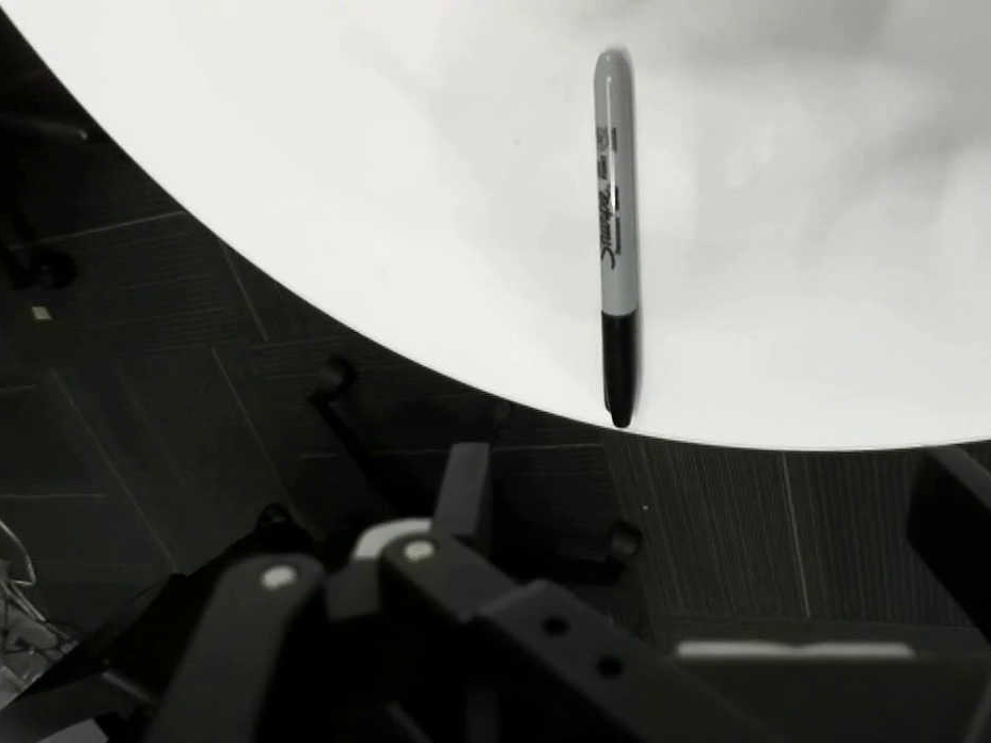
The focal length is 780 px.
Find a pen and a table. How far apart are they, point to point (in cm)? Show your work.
Pen: pixel (618, 234), depth: about 26.3 cm
Table: pixel (982, 277), depth: about 24.2 cm
Gap across the image: about 11.2 cm
Depth gap = 26.3 - 24.2 = 2.1 cm
Total distance = sqrt(gap across the image^2 + depth gap^2) = sqrt(11.2^2 + 2.1^2) = 11.4 cm
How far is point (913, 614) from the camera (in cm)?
125.3
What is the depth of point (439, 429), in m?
1.366
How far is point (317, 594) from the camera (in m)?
0.106
